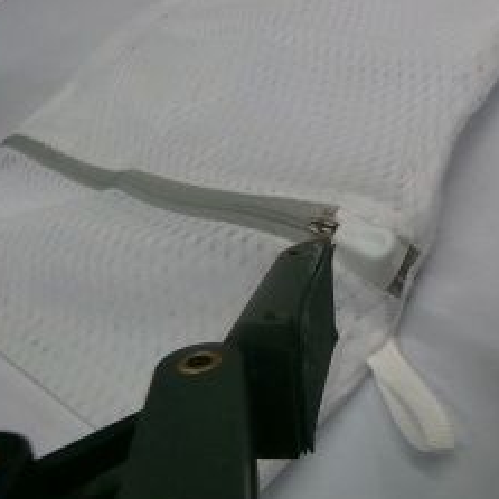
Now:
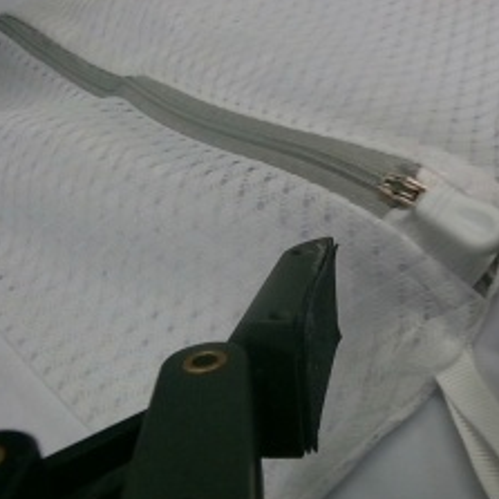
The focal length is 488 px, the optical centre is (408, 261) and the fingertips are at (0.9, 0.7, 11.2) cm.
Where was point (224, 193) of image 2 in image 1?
[200, 250]
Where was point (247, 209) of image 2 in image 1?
[218, 259]
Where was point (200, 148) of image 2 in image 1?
[180, 219]
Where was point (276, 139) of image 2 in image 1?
[235, 204]
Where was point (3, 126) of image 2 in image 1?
[27, 224]
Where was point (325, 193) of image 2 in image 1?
[272, 238]
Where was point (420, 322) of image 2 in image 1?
[353, 322]
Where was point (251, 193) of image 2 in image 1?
[220, 246]
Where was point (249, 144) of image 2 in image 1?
[215, 210]
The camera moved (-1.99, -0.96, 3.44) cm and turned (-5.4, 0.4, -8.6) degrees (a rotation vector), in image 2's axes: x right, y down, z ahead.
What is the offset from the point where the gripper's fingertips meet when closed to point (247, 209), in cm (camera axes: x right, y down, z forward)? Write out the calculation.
Match in image 1: (218, 259)
Lens distortion: small
With the camera's turn undone = (218, 259) rotated by (5.4, -0.4, 8.6) degrees = (219, 184)
Disparity in x = 219 − 247 = -28 px
Pixels from centre = 219 − 408 = -189 px
Depth = (focal length × move right − pixels from centre × move ahead) / disparity = (488 × (-1.99) − (-189) × 3.44) / (-28) = (-971.12 − (-650.16)) / (-28) = -320.96 / (-28) = 11.5 cm
Right of the camera = (x − centre x) × depth / focal length = (247 − 408) × 11.5 / 488 = -3.8 cm
Down from the camera = (y − centre y) × depth / focal length = (209 − 261) × 11.5 / 488 = -1.2 cm
From the fingertips = (right, down, depth) − fingertips = (-3.8, -1.2, 11.5) − (0.9, 0.7, 11.2) = (-4.7, -1.9, 0.3) cm
Would closing now pinch that exact spot? maybe
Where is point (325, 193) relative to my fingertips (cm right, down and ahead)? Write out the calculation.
Match in image 1: (272, 238)
Lens distortion: small
With the camera's turn undone = (272, 238) rotated by (5.4, -0.4, 8.6) degrees = (275, 171)
Disparity in x = 275 − 325 = -50 px
Pixels from centre = 275 − 408 = -133 px
Depth = (focal length × move right − pixels from centre × move ahead) / disparity = (488 × (-1.99) − (-133) × 3.44) / (-50) = (-971.12 − (-457.52)) / (-50) = -513.6 / (-50) = 10.3 cm
Right of the camera = (x − centre x) × depth / focal length = (325 − 408) × 10.3 / 488 = -1.8 cm
Down from the camera = (y − centre y) × depth / focal length = (193 − 261) × 10.3 / 488 = -1.4 cm
From the fingertips = (right, down, depth) − fingertips = (-1.8, -1.4, 10.3) − (0.9, 0.7, 11.2) = (-2.7, -2.1, -0.9) cm
Would closing now pinch that exact spot? no
